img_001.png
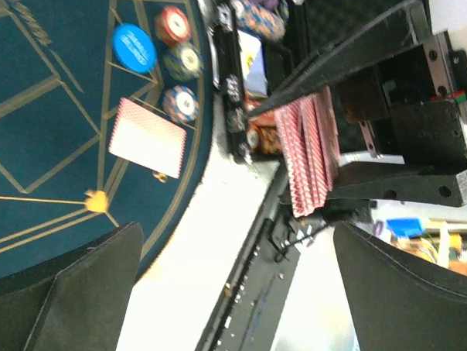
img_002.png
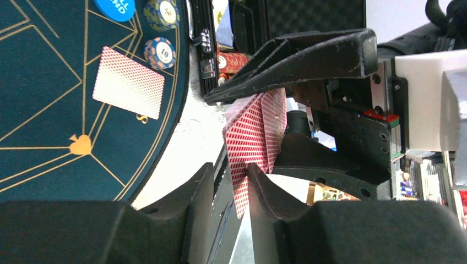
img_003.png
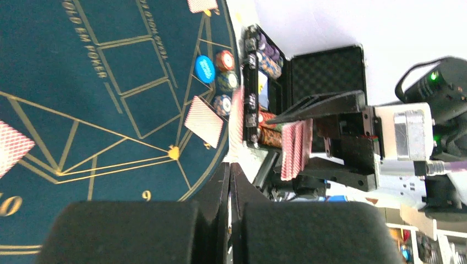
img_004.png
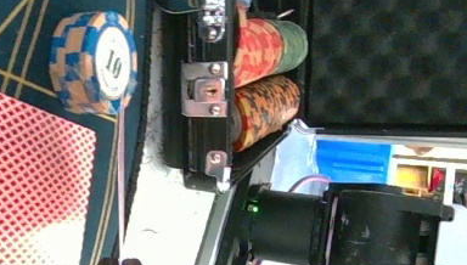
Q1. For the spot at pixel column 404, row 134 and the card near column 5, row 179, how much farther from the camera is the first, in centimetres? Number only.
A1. 32.2

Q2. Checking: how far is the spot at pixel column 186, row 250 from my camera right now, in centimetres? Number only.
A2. 36.3

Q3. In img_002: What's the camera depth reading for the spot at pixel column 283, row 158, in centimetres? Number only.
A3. 20.2

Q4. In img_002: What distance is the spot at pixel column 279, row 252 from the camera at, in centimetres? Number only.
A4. 5.7

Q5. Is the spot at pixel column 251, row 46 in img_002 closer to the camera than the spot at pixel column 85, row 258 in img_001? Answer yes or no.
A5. no

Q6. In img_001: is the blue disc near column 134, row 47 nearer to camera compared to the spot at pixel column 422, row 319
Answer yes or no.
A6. no

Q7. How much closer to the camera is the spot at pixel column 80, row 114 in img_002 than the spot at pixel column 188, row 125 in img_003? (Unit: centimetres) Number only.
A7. 16.3

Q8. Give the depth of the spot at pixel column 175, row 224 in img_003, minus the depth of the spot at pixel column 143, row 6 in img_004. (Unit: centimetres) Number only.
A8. -22.9

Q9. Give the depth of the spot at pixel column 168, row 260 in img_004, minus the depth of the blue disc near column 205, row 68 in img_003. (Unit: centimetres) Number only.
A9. -10.9

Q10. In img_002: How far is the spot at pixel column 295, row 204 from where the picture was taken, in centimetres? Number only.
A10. 7.9

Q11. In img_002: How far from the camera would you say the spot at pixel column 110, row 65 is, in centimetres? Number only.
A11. 26.8

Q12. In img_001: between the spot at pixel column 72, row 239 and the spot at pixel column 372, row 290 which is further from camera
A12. spot at pixel column 72, row 239

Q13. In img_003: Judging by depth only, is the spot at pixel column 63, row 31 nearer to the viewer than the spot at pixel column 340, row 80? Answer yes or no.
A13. yes

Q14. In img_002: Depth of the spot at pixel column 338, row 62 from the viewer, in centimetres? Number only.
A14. 12.7

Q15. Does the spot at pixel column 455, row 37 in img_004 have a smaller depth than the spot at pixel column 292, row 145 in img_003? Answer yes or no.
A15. no

